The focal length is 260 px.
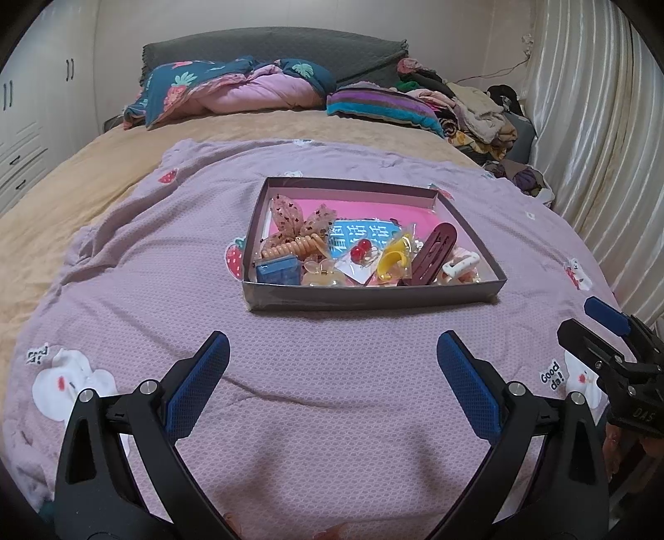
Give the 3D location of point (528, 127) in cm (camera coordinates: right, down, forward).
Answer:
(149.2, -103.3, 128.2)

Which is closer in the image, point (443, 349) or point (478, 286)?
point (443, 349)

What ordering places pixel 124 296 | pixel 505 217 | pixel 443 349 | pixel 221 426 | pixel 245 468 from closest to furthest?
1. pixel 443 349
2. pixel 245 468
3. pixel 221 426
4. pixel 124 296
5. pixel 505 217

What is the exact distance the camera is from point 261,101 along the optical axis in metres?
1.004

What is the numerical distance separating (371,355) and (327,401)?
57mm

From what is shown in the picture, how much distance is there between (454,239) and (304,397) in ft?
0.772

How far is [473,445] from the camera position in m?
0.149

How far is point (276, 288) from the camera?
8.58 inches

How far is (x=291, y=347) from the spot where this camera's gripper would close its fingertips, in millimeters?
95

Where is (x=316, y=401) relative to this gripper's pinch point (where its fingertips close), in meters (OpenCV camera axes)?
(-0.011, 0.071, 0.047)

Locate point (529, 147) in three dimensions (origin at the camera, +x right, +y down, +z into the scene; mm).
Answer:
(1516, -898, 1360)

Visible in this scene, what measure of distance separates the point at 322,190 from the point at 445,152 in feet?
2.304

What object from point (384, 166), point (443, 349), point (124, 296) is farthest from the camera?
point (384, 166)

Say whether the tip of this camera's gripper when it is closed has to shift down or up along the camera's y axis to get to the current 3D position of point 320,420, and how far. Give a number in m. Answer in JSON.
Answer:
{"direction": "down", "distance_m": 0.082}

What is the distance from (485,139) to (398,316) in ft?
5.813

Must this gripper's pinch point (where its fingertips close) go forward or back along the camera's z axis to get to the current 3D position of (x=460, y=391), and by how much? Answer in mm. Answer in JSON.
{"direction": "back", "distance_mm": 48}

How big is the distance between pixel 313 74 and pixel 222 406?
4.436 feet

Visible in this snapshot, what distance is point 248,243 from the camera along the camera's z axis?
0.850ft

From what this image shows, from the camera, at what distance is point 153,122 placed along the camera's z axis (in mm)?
856

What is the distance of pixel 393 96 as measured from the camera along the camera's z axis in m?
1.040

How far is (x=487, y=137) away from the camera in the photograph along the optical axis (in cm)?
136.4

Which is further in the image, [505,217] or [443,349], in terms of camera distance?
[505,217]

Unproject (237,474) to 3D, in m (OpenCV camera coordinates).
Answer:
(-0.066, 0.147, 0.125)

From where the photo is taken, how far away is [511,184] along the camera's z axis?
670 mm

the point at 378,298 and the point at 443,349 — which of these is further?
the point at 378,298

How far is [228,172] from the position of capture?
0.435 meters

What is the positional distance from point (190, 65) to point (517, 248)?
149.0 centimetres
